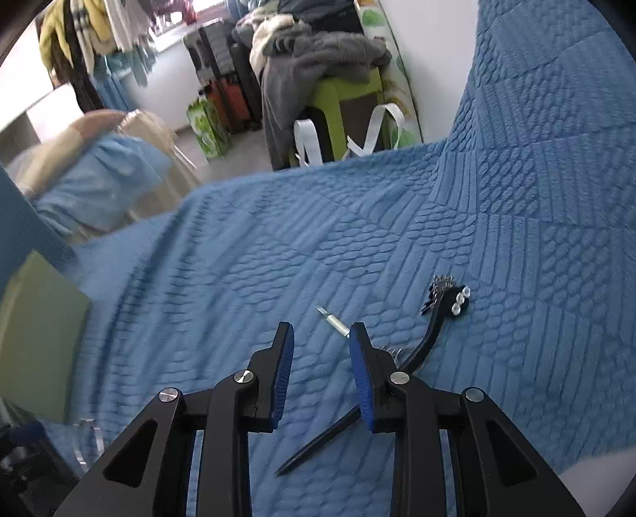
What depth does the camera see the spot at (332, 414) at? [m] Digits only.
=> 0.130
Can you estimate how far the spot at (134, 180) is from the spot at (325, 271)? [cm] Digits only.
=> 67.0
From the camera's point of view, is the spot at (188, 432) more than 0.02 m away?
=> yep
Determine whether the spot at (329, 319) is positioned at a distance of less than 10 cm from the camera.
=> nope
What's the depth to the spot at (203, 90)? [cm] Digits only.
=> 119.9
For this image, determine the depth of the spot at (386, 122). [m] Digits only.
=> 0.646
